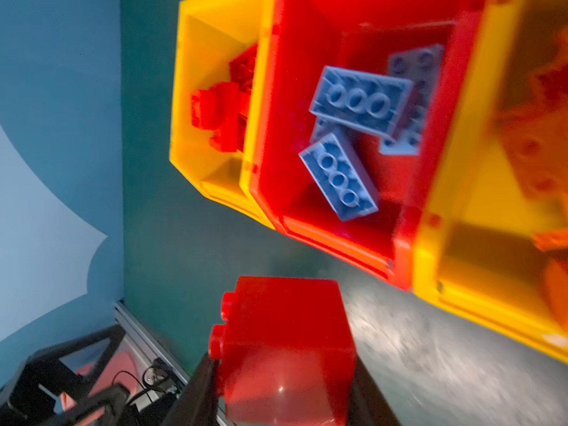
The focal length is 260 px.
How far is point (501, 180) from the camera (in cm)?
16.5
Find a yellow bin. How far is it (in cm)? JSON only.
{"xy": [221, 26], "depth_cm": 25.2}
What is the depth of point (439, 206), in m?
0.123
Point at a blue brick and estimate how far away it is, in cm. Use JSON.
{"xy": [332, 162], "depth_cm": 19.8}
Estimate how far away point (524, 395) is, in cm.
16.9
